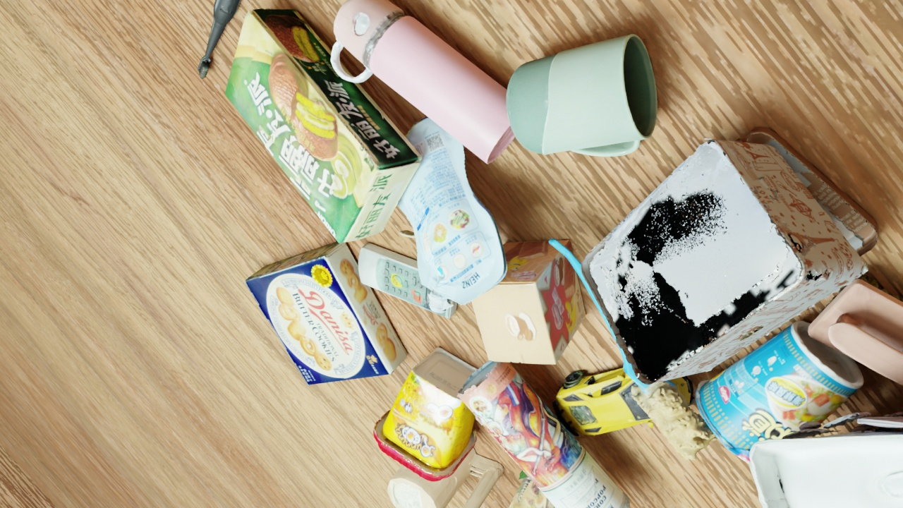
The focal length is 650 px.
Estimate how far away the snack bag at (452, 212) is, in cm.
64.3
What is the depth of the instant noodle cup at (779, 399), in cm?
57.2
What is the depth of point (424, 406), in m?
0.75
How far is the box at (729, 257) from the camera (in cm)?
54.5
